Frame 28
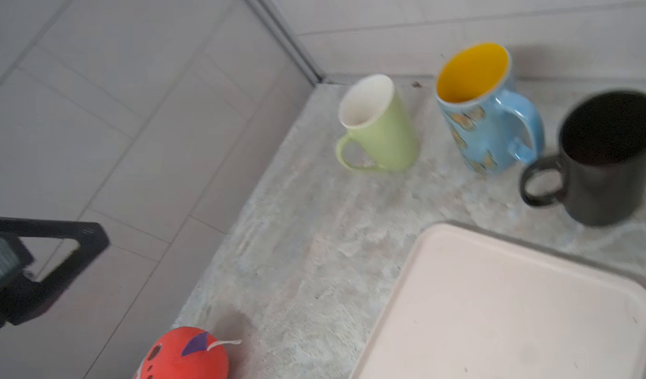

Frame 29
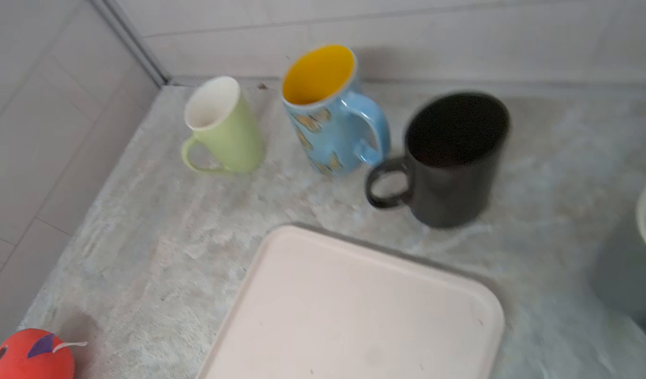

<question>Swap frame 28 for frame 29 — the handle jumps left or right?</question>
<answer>left</answer>
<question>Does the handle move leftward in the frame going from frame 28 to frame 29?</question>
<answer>yes</answer>
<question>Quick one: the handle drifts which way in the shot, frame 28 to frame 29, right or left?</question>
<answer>left</answer>
